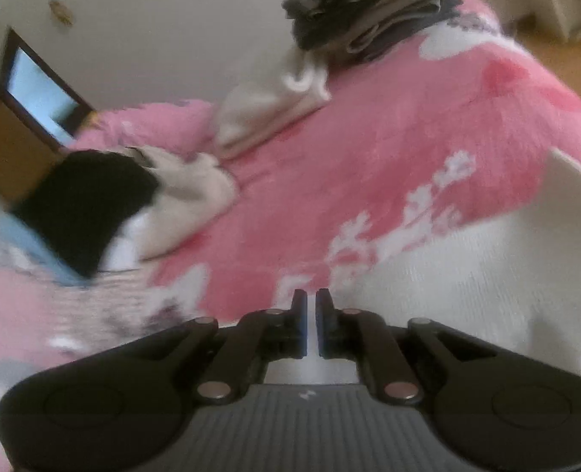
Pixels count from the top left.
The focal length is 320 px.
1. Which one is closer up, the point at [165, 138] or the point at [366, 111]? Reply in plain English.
From the camera's viewpoint, the closer of the point at [165, 138] and the point at [366, 111] is the point at [366, 111].
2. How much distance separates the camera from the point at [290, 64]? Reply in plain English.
The camera is separated from the point at [290, 64] by 42.3 cm.
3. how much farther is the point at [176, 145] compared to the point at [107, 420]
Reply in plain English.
The extra depth of the point at [176, 145] over the point at [107, 420] is 67.5 cm.
